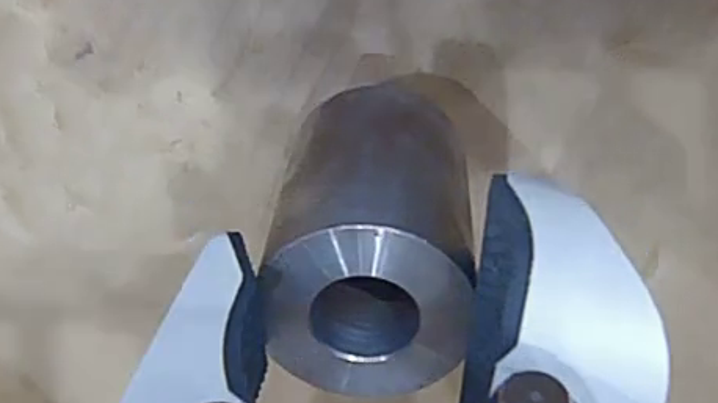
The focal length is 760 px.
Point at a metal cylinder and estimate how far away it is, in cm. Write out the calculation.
Position in the image: (367, 270)
Endpoints: (268, 239), (469, 239)
Size in pixels = 469 - 268 = 201 px
Real size: about 3.1 cm
Depth = focal length * real size / size in pixels = 760 * 3.1 / 201 = 11.7 cm
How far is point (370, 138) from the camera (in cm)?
13.9
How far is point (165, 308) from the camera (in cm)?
19.9
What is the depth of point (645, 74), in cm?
17.7
